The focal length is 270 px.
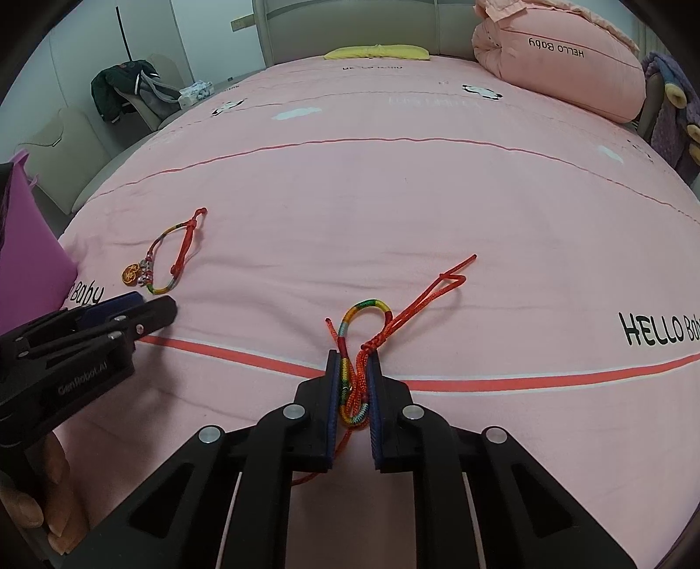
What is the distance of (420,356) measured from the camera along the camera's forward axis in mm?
115

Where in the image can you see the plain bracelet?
(363, 324)

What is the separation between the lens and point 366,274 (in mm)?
144

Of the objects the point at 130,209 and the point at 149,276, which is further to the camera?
the point at 130,209

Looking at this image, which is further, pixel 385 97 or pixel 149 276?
pixel 385 97

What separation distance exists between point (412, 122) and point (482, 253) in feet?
0.752

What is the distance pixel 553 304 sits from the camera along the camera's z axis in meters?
0.120

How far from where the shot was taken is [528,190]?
0.589 feet

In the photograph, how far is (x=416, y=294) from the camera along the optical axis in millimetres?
134

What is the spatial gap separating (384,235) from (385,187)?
0.055 metres

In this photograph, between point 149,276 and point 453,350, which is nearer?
point 453,350

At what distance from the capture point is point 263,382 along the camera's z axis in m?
0.113

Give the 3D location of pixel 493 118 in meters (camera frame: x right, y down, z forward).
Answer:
(0.206, -0.263, 0.288)

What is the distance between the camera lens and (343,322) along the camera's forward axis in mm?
128

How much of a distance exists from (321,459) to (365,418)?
4.3cm

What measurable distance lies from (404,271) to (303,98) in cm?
46.8

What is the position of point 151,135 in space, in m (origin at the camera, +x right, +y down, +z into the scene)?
(-0.797, -0.650, 0.692)

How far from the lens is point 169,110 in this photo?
0.829m
